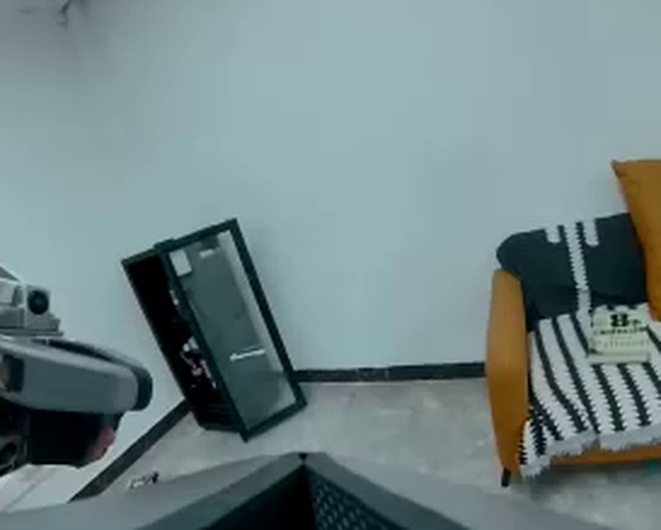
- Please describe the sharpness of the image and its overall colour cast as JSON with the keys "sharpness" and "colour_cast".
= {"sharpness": "somewhat soft", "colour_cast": "cool blue-green"}
- Quick one: the spot at [529, 272] nearer the lens than the book at [618, 323]?
= no
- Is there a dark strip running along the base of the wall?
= Yes, a dark strip runs along the base of the wall.
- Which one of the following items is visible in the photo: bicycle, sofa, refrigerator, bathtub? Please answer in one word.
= Sofa
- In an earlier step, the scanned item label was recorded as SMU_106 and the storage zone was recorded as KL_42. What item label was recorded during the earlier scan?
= The recorded item label was SMU_106.
